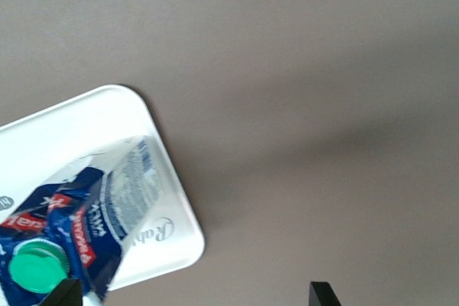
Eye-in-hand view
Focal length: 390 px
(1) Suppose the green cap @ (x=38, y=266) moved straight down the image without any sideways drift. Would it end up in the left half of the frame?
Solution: Yes.
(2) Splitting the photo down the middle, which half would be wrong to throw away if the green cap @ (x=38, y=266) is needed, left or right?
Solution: Left.
